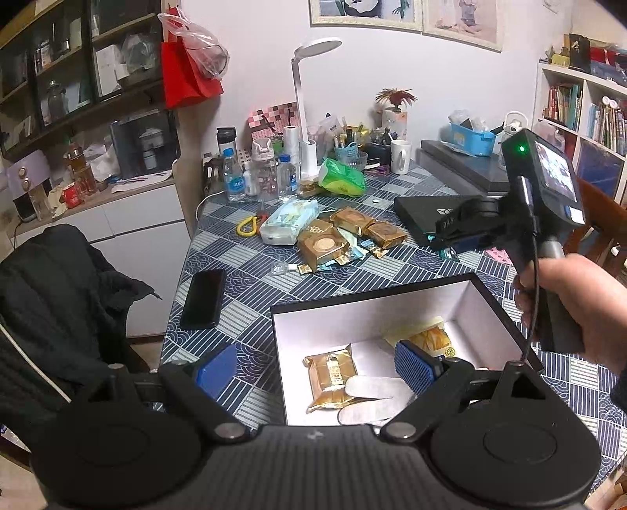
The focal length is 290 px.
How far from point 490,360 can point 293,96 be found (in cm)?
117.4

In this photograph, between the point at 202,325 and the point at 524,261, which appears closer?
the point at 524,261

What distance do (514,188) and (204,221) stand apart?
798mm

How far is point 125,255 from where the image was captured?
3.164 ft

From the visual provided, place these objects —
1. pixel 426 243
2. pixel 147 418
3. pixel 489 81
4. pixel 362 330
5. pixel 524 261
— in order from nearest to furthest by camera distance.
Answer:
pixel 147 418
pixel 524 261
pixel 362 330
pixel 426 243
pixel 489 81

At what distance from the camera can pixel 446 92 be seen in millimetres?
1106

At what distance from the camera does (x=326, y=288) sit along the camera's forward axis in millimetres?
562

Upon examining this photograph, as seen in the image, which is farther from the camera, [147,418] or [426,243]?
[426,243]

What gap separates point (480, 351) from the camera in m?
0.401

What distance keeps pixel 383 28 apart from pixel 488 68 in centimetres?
61.3

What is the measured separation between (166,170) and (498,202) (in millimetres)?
1034

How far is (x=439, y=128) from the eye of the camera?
4.008 feet

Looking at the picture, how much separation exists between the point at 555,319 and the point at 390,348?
29.3 centimetres

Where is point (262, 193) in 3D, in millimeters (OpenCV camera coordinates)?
(-160, -249, 863)

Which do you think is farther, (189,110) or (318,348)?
(189,110)

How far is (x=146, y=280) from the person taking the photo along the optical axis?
1.053 m

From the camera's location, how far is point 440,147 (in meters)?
1.126

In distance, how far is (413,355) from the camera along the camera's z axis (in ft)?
0.392

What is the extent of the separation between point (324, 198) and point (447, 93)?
36.30 inches

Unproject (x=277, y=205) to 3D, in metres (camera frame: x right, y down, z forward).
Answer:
(-0.110, -0.207, 0.850)

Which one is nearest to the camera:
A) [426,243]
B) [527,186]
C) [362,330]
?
[527,186]

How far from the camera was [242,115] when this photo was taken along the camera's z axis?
107.9cm

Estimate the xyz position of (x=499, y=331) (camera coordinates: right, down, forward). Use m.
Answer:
(0.262, 0.080, 0.350)
